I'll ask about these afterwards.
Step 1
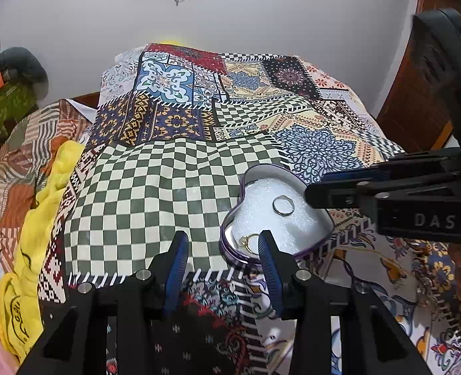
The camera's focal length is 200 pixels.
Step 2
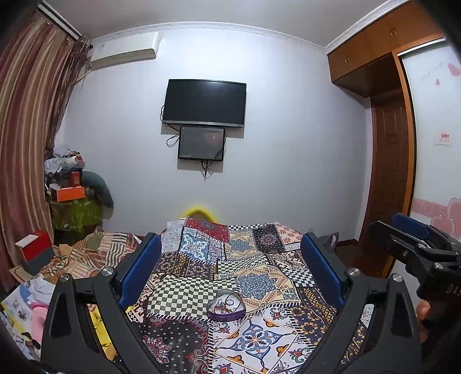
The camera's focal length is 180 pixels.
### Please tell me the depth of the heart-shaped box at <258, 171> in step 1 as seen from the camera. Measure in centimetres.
approximately 20.2cm

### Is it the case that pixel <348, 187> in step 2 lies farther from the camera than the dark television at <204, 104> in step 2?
yes

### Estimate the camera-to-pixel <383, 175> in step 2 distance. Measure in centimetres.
approximately 152.5cm

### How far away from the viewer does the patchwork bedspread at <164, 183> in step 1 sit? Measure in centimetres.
approximately 20.7cm

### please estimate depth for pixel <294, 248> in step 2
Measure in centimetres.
approximately 83.2cm

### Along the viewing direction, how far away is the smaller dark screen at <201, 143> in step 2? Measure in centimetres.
approximately 147.3cm

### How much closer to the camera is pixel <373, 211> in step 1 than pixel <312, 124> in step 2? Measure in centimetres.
156.2cm

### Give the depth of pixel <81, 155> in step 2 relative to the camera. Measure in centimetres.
approximately 136.8cm

